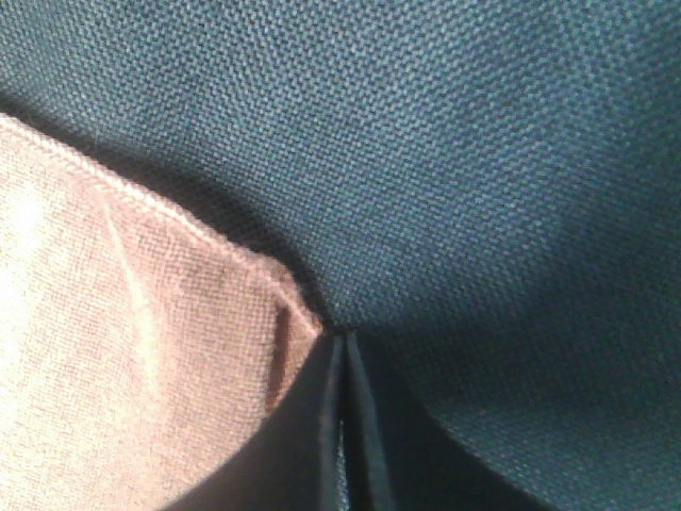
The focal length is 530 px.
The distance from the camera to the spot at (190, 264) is 12.2 cm.
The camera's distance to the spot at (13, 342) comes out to 13.9 cm.
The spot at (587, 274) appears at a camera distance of 10.3 cm.
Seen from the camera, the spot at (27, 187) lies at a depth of 13.1 cm.
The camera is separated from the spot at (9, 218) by 13.3 cm.
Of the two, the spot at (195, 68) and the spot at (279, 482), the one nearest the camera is the spot at (279, 482).
